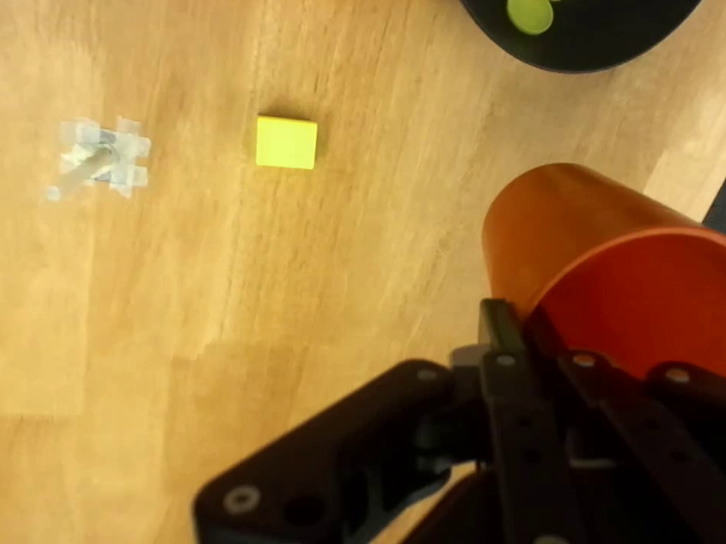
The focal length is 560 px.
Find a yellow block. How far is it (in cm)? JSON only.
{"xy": [284, 136], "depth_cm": 32.9}
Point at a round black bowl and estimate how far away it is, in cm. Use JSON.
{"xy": [607, 29], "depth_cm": 33.4}
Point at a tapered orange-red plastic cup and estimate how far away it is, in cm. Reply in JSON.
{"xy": [647, 289], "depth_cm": 20.6}
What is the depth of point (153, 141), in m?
0.339
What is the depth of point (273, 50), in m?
0.331
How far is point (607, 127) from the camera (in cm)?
41.1
